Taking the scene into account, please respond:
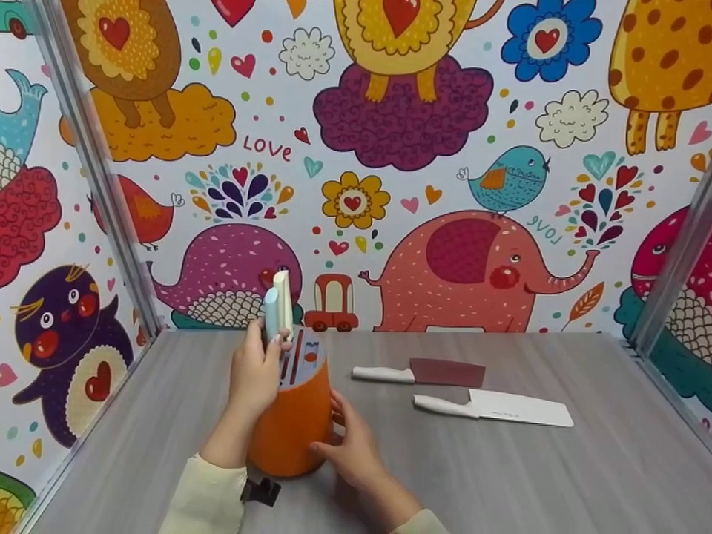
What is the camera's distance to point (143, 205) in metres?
0.826

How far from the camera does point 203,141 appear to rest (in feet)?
2.483

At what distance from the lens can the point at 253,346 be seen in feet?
1.682

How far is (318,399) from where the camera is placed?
1.955 ft

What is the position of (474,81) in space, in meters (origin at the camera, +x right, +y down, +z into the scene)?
(0.208, -0.327, 0.691)

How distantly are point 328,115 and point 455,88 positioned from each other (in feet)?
0.772

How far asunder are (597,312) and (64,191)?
117.7 cm

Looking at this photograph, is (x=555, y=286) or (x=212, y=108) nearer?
(x=212, y=108)

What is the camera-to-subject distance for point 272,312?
546mm

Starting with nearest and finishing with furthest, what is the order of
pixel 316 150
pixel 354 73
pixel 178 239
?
pixel 354 73
pixel 316 150
pixel 178 239

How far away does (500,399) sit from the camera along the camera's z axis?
0.786m

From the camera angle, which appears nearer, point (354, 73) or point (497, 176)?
point (354, 73)

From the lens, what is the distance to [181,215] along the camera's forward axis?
841 millimetres

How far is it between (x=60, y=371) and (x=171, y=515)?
1.492ft

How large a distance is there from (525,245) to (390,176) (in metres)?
0.331

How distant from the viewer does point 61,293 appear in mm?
708

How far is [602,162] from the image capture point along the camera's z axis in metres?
0.761

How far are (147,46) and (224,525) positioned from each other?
0.764m

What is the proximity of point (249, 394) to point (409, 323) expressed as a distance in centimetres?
55.5

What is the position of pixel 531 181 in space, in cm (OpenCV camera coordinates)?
(34.5, -16.9, 78.3)

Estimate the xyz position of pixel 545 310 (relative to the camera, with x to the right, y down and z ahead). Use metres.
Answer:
(0.445, 0.101, 0.944)

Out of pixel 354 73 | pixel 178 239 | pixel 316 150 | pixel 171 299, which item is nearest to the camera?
pixel 354 73
